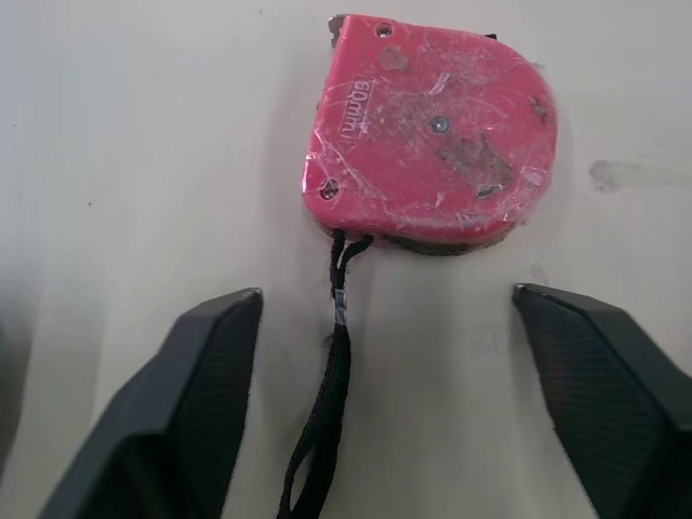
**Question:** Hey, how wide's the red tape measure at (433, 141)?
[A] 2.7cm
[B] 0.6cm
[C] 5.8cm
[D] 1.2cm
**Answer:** [C]

